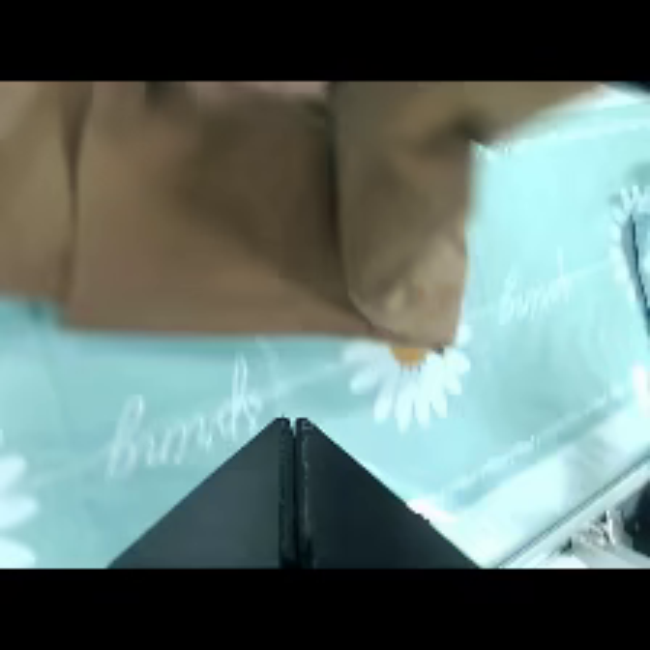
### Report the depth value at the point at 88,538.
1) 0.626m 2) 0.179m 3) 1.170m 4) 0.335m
4) 0.335m

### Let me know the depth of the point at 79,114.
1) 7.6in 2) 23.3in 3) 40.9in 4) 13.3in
4) 13.3in

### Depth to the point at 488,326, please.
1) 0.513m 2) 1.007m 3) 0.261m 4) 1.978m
1) 0.513m

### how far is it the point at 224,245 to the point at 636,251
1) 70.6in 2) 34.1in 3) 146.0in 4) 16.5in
4) 16.5in

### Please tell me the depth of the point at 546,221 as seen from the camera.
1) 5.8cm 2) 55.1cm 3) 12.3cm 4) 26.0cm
2) 55.1cm

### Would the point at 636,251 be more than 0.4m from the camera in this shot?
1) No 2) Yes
2) Yes

